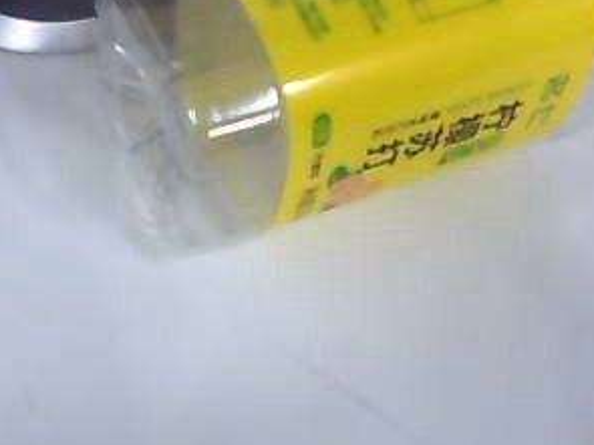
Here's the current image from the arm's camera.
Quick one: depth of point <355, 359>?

The camera is 8.5 inches from point <355, 359>.

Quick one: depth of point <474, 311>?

The camera is 9.0 inches from point <474, 311>.

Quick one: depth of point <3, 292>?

The camera is 8.2 inches from point <3, 292>.

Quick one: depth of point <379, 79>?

The camera is 7.7 inches from point <379, 79>.

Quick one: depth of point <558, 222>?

The camera is 9.8 inches from point <558, 222>.

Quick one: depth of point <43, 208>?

The camera is 8.8 inches from point <43, 208>.

